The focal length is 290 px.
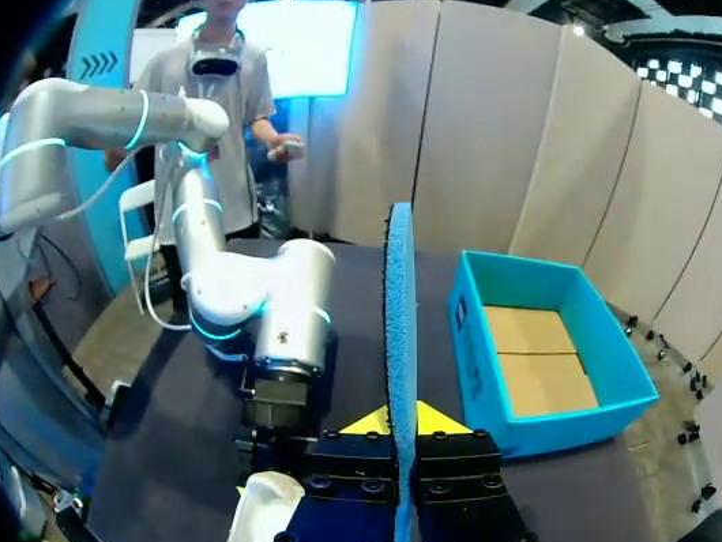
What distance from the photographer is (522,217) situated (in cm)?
150.5

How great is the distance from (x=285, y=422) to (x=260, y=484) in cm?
7.5

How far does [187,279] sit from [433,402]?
1.468ft

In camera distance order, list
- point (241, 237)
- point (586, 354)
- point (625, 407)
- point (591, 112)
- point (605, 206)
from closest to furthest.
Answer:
1. point (625, 407)
2. point (586, 354)
3. point (241, 237)
4. point (591, 112)
5. point (605, 206)

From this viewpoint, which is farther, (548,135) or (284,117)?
(284,117)

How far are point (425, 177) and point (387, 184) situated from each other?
258 mm

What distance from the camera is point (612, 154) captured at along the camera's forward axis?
121.2cm

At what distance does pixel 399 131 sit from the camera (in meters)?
1.588

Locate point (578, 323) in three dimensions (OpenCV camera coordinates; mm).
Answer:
(474, 108, 493)

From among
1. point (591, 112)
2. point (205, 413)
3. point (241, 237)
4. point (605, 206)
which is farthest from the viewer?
point (605, 206)

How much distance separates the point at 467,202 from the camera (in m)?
1.630

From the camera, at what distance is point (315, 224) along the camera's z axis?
7.248 ft

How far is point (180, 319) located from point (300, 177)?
1.671 metres

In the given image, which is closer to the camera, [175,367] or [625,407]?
[625,407]

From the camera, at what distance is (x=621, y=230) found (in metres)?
1.404

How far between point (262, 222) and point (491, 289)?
2.005 m

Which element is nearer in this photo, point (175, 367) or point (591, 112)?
point (175, 367)

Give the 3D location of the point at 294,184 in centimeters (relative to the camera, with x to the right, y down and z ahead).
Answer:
(-51.5, -65.7, 208.7)

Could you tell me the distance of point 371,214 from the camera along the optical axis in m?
1.972

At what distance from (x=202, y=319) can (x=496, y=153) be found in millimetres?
1605

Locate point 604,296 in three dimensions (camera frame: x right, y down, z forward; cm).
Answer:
(190.3, 15.6, 166.7)

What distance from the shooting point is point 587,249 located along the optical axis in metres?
1.653

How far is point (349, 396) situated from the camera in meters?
0.434
